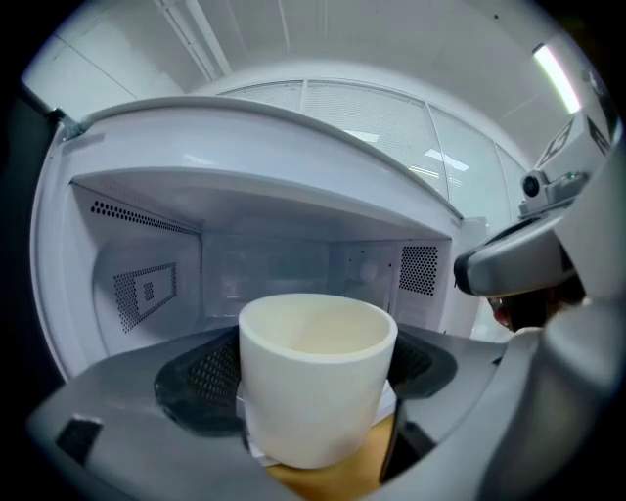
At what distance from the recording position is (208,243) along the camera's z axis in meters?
0.26

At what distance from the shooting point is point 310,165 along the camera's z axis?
0.06 meters

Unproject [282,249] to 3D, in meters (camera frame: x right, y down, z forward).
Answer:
(-0.067, -0.005, 0.317)

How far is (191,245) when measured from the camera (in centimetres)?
22.7

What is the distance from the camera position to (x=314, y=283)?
0.35 meters

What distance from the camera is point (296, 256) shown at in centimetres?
32.9

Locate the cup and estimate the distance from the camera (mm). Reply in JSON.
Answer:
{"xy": [316, 377], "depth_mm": 45}

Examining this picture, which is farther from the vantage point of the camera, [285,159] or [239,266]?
[239,266]

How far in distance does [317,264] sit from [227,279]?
0.665 feet

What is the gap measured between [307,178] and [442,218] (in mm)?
137

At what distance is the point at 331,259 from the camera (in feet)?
1.13

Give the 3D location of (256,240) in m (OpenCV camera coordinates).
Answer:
(-0.118, -0.024, 0.298)

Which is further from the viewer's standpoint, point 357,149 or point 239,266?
point 239,266

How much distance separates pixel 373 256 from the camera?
0.756 ft

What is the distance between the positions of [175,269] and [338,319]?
26.8cm

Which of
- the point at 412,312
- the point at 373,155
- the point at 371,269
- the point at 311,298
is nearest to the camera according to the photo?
the point at 373,155

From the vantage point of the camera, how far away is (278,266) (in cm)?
31.8

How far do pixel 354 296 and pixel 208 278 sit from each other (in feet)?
0.97
